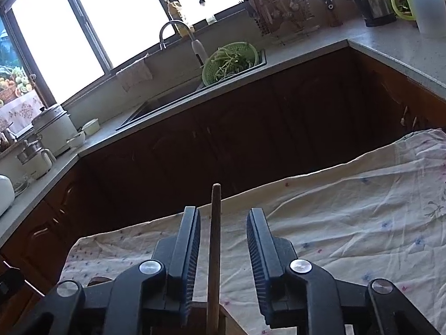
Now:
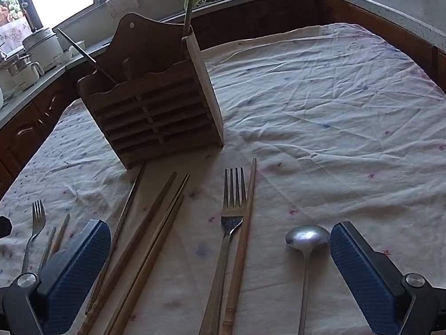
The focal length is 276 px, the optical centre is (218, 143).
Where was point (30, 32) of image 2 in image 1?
[39, 110]
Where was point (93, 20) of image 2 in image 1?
[105, 94]
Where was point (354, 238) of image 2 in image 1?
on the gripper
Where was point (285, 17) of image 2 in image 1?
[321, 84]
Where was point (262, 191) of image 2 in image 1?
out of view
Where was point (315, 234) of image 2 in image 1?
out of view
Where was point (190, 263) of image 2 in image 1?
out of view
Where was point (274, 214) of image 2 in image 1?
out of view
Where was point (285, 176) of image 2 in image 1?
out of view
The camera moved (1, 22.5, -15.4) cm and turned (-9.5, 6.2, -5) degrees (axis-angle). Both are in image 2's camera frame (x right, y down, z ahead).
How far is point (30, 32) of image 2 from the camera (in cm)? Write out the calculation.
Same point in image 1: (39, 110)
Lens distortion: too large to triangulate
Depth by eye ≈ 188.6 cm
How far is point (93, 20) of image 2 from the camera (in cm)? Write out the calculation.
Same point in image 1: (105, 94)
Lens distortion: too large to triangulate
Depth by eye ≈ 179.2 cm
